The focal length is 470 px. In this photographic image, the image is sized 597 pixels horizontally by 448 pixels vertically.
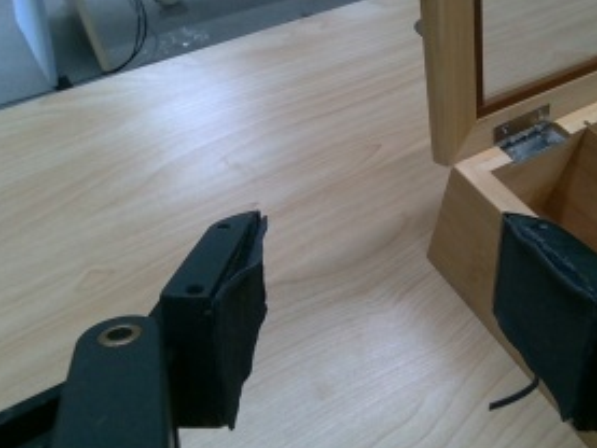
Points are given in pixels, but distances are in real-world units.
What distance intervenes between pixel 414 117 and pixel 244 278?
0.297 m

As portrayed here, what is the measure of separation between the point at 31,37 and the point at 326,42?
5.277 ft

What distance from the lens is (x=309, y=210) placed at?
294 mm

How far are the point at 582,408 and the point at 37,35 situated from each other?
5.965 ft

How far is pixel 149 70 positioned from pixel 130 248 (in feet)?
0.615

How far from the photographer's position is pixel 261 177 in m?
0.314

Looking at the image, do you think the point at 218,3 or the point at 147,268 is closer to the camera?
the point at 147,268

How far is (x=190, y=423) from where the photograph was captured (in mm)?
76

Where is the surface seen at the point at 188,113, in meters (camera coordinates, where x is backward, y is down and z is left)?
(-0.361, -0.084, 0.082)

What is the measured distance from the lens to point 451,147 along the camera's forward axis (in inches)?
8.21

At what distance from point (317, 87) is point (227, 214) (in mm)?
146

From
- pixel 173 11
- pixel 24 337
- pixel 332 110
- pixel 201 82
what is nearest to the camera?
pixel 24 337

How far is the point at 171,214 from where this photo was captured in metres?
0.297

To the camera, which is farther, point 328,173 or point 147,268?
point 328,173

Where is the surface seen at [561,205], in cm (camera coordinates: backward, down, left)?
(-25.8, -1.1, -15.3)

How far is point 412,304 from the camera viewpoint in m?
0.248

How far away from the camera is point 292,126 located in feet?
1.136

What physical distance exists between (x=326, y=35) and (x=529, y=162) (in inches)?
10.51

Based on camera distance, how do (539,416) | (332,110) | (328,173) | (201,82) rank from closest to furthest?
(539,416), (328,173), (332,110), (201,82)

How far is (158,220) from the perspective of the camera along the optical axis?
294 mm

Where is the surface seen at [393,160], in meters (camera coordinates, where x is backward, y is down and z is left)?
(-0.319, -0.044, -0.066)

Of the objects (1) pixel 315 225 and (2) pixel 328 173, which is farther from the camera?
(2) pixel 328 173

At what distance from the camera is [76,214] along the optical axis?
0.301m
